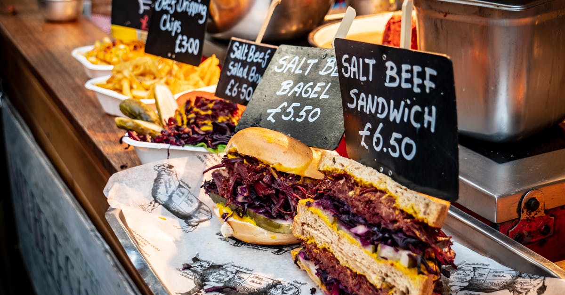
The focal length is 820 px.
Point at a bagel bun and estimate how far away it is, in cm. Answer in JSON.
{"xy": [276, 151], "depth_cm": 75.1}
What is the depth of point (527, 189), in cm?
74.1
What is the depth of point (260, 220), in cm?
75.7
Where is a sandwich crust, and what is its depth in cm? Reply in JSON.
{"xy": [389, 186], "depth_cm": 64.9}
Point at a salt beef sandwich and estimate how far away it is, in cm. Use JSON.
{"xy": [370, 233], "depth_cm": 65.1}
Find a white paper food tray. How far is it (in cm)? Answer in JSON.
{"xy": [117, 98], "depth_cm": 102.0}
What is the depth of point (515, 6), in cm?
72.4
